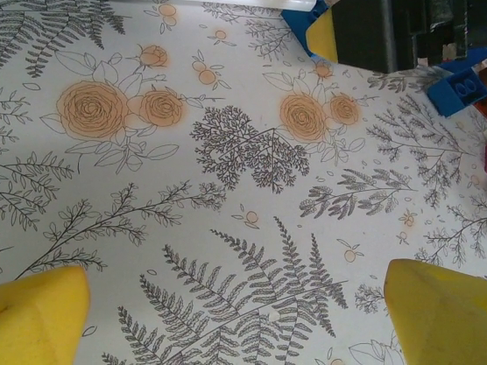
[INFO] width of the blue lego located at (x=457, y=91) (m): 0.03
